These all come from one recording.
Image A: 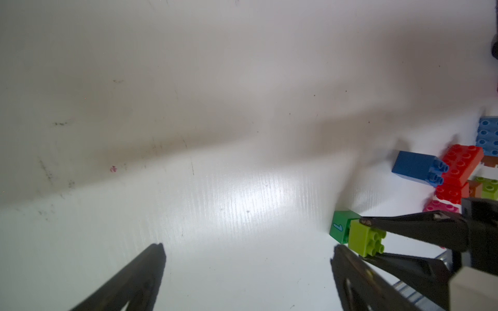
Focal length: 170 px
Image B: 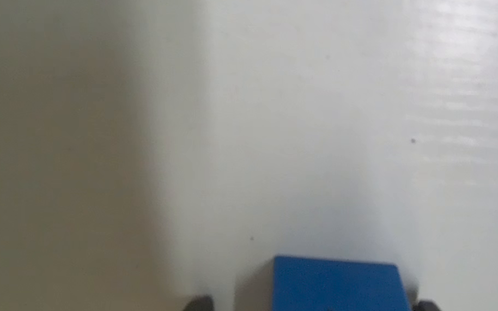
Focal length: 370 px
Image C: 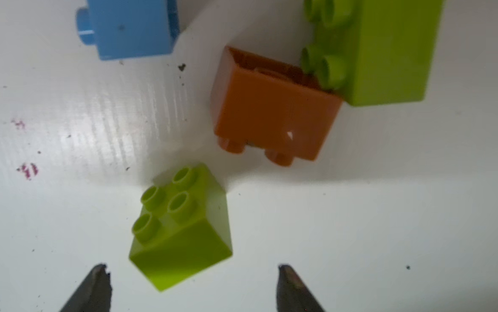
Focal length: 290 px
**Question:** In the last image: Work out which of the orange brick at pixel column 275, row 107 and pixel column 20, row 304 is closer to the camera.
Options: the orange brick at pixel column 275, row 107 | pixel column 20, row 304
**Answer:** the orange brick at pixel column 275, row 107

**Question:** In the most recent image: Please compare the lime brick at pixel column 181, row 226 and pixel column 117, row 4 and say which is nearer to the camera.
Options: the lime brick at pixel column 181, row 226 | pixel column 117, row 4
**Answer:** pixel column 117, row 4

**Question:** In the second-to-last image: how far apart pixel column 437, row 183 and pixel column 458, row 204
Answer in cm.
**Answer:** 0.8 cm

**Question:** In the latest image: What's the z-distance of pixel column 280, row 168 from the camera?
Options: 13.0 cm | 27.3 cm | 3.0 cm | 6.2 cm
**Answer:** 13.0 cm

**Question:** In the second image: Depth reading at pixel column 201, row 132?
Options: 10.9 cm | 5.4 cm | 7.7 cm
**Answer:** 7.7 cm

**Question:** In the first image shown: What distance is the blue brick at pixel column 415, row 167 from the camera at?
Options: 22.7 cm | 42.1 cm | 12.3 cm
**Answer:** 22.7 cm

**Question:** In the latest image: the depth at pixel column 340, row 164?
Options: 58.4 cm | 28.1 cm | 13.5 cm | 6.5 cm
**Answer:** 13.5 cm

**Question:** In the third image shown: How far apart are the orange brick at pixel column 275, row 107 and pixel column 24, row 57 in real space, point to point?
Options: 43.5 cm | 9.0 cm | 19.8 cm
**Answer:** 9.0 cm

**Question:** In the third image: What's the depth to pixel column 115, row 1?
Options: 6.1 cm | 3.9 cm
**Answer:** 6.1 cm

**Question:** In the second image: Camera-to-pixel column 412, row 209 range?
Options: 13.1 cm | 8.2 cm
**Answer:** 8.2 cm

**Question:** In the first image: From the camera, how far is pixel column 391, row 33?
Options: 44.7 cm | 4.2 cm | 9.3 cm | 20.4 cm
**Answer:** 20.4 cm

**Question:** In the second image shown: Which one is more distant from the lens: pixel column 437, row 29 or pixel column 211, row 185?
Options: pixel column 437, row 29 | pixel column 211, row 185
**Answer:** pixel column 211, row 185

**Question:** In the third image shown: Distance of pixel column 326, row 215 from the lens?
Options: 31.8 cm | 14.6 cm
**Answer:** 14.6 cm

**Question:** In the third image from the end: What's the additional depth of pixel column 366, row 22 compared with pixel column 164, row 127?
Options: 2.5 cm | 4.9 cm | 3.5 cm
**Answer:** 4.9 cm

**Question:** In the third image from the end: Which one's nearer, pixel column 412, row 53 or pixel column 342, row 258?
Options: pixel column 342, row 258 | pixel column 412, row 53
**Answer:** pixel column 342, row 258

